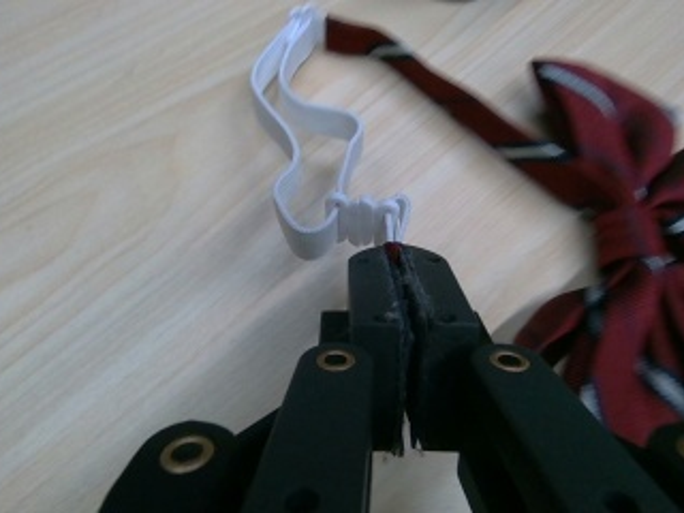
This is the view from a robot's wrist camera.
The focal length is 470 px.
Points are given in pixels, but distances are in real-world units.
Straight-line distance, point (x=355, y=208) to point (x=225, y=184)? Straight line: 5.5 centimetres.
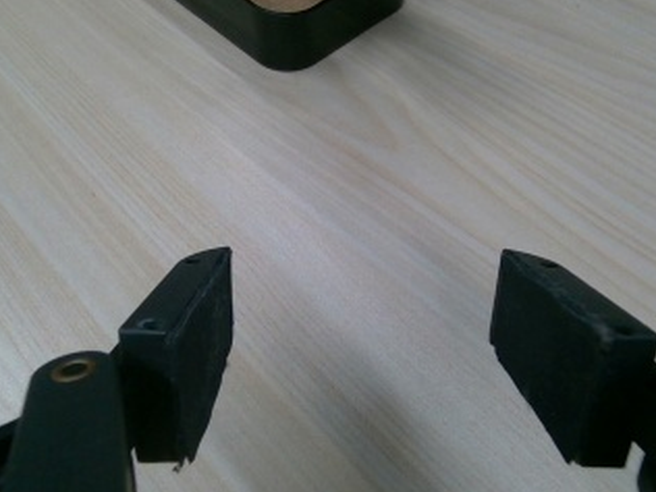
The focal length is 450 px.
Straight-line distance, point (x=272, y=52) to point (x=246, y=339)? Straight line: 13.0 centimetres.
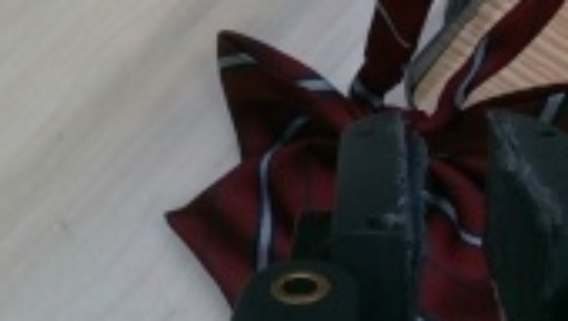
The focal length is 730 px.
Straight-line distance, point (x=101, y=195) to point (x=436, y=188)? Straight line: 12.2 centimetres.
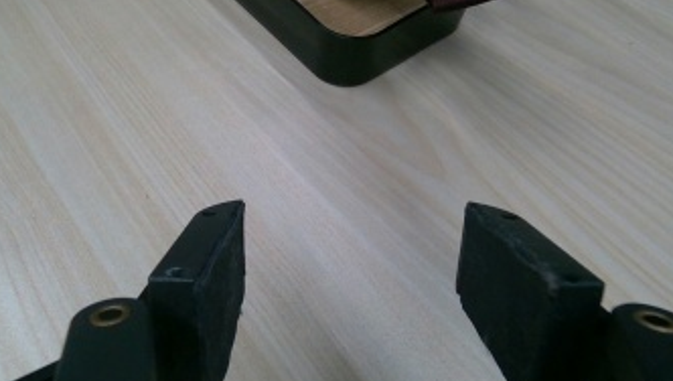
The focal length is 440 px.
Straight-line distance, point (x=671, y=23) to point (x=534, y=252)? Straight line: 27.0 centimetres.
